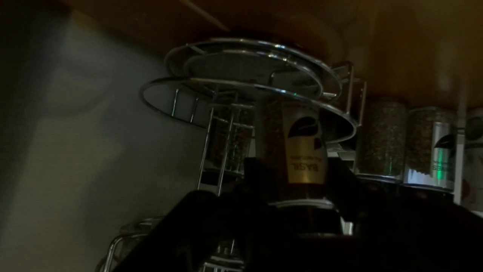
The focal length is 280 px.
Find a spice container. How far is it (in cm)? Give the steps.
Pixel: (431, 129)
Edges: (428, 187), (432, 107)
Size in pixels = √((432 - 428)² + (187 - 107)²) = 80 px
Physical size ≈ 7.4 cm
Depth = focal length · physical size / size in pixels = 280 · 7.4 / 80 = 25.9 cm
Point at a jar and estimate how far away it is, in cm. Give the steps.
Pixel: (289, 144)
Edges: (288, 97), (294, 199)
Size in pixels = √((294 - 288)² + (199 - 97)²) = 102 px
Physical size ≈ 5.7 cm
Depth = focal length · physical size / size in pixels = 280 · 5.7 / 102 = 15.6 cm
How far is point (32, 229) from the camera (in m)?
0.22
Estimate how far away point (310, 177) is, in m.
0.14
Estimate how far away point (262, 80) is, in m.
0.23
